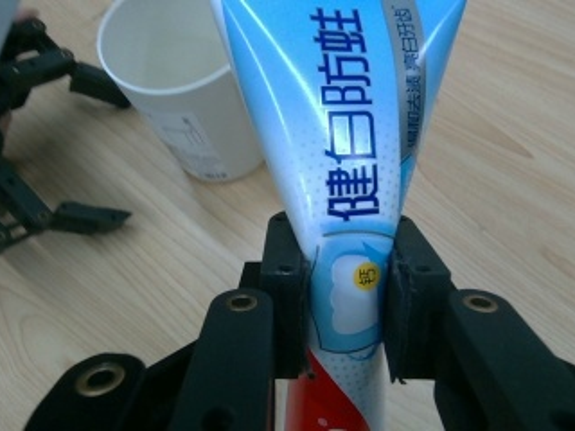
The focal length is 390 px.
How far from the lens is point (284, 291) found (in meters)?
0.074

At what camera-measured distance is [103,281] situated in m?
0.243

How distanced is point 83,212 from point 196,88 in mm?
108

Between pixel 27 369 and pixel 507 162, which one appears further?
pixel 507 162

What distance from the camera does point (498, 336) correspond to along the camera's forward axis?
59mm

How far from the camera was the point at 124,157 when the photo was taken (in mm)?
276

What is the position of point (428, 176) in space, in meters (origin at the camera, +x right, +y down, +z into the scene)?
(0.092, -0.025, 0.250)

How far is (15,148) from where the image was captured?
287 millimetres

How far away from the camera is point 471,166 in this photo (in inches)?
9.84

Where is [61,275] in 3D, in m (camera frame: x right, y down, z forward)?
(-0.140, 0.037, 0.247)

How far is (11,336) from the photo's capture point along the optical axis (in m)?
0.235

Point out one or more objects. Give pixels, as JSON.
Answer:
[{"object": "toothpaste tube", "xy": [345, 135]}]

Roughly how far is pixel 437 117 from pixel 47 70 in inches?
10.00

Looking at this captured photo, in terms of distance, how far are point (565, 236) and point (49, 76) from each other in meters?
0.334

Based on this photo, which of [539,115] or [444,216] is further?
[539,115]

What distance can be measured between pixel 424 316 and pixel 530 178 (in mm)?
219

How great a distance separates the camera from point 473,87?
273 millimetres
